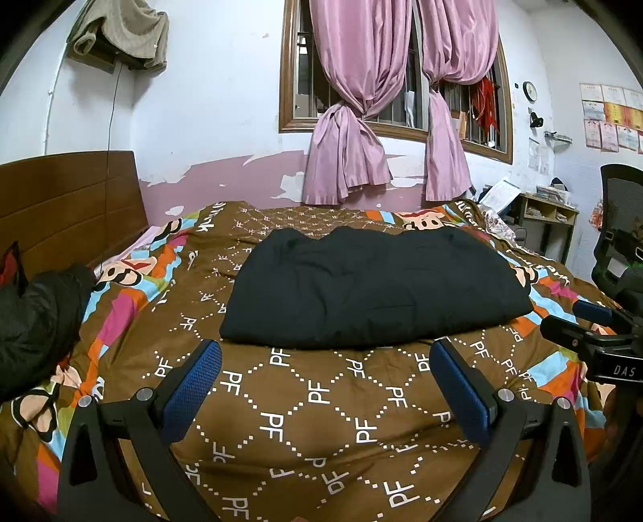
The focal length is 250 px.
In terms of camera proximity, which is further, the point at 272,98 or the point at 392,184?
the point at 392,184

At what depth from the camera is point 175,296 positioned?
45.6 centimetres

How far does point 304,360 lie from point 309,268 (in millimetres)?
136

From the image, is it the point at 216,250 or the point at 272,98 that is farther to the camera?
the point at 272,98

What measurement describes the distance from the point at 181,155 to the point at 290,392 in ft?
4.493

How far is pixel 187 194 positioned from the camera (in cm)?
120.4

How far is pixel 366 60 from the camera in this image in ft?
3.197

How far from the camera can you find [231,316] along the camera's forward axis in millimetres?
310

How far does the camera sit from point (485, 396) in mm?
62

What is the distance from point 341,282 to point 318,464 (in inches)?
9.53

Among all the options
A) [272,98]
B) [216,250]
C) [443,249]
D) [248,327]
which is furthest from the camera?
[272,98]

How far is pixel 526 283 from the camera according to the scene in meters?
0.614

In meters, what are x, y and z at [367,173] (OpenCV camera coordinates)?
(0.247, -0.527, 1.260)

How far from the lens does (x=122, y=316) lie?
408mm

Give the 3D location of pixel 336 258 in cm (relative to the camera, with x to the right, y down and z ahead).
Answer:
(2.2, -1.8, 39.3)

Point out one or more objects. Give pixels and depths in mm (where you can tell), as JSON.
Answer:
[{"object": "cluttered desk", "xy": [551, 209]}, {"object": "black garment", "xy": [374, 289], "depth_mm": 331}, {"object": "brown patterned quilt", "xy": [314, 406], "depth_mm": 256}, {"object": "office chair", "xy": [623, 241]}, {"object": "wooden headboard", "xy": [68, 201]}]

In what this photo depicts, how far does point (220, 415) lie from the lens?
0.748ft

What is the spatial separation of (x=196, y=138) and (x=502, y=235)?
5.859 ft
